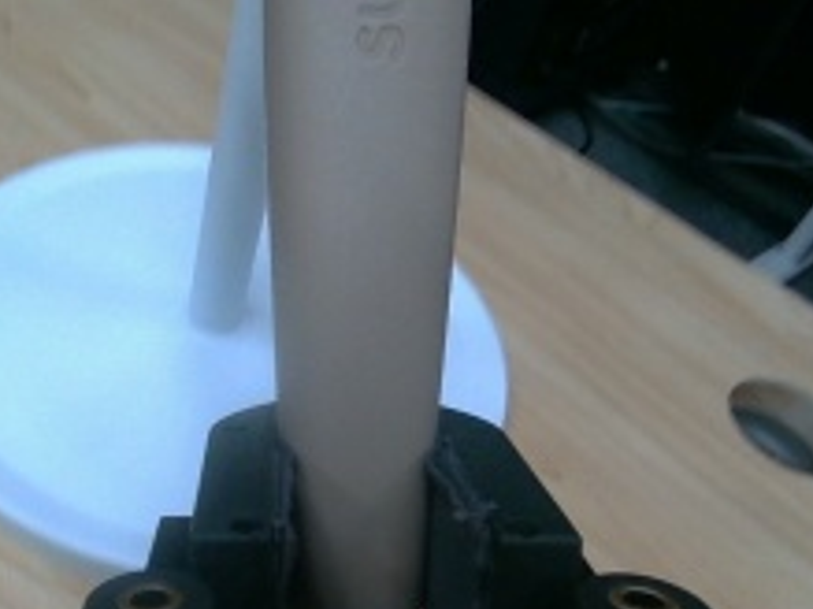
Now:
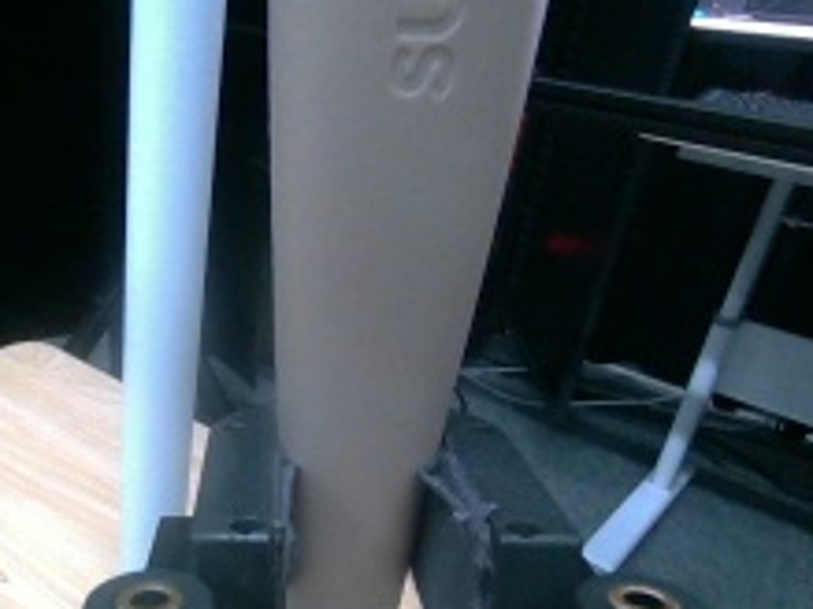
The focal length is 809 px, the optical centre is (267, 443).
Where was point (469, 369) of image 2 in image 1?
[603, 100]
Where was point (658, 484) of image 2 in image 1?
[787, 254]
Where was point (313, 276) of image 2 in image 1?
moved
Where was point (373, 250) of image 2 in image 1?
moved
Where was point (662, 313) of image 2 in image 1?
out of view
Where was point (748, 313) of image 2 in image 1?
out of view
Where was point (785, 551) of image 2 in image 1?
out of view
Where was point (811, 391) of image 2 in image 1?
out of view
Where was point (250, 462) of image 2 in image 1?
on the gripper
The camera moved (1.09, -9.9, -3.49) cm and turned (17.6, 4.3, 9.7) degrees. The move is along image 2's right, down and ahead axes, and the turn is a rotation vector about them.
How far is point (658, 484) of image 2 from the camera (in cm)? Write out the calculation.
In image 1: (787, 254)
Lens distortion: small
Corrected for the turn = (787, 254) rotated by (-17.6, -4.3, -9.7) degrees = (672, 434)
Parallax in y = 434 − 484 = -50 px
Pixels from centre = 434 − 443 = -9 px
Depth = (focal length × move down − pixels from centre × move ahead) ÷ parallax = (809 × (-9.9) − (-9) × (-3.49)) ÷ (-50) = (-8009.1 − 31.41) ÷ (-50) = -8040.51 ÷ (-50) = 160.8 cm
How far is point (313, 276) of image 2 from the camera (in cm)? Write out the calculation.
In image 1: it moved, so can't triangulate
Depth ≈ 7.7 cm
